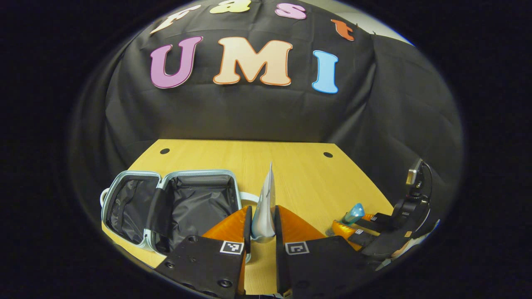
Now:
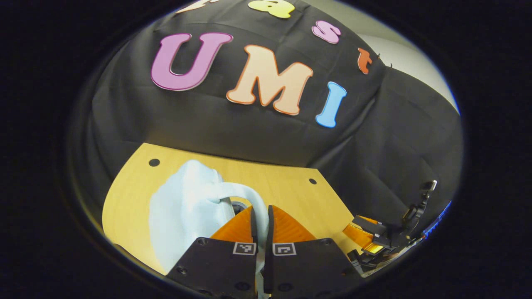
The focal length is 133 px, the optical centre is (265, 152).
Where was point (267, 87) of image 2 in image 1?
[249, 65]
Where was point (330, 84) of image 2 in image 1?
[315, 52]
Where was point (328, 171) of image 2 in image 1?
[348, 145]
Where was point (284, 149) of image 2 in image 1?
[289, 123]
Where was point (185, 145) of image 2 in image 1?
[191, 133]
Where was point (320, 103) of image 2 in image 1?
[312, 71]
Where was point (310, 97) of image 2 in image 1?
[298, 68]
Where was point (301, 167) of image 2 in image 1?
[314, 142]
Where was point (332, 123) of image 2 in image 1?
[334, 89]
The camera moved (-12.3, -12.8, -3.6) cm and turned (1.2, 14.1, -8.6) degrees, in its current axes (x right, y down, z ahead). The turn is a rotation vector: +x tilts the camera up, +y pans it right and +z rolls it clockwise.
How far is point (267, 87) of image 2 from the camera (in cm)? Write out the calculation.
In image 1: (249, 65)
Lens distortion: too large to triangulate
Depth by eye ≈ 47.5 cm
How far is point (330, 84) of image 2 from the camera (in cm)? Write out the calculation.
In image 1: (315, 52)
Lens distortion: too large to triangulate
Depth by eye ≈ 54.4 cm
